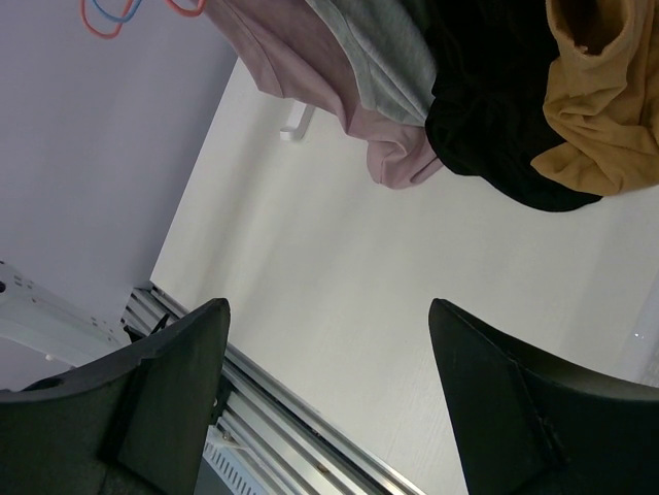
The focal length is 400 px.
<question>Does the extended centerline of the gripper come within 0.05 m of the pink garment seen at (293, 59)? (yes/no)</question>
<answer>No</answer>
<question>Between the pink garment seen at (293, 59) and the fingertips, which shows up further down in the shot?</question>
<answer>The fingertips</answer>
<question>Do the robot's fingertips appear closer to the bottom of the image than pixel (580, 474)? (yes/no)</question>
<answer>No</answer>
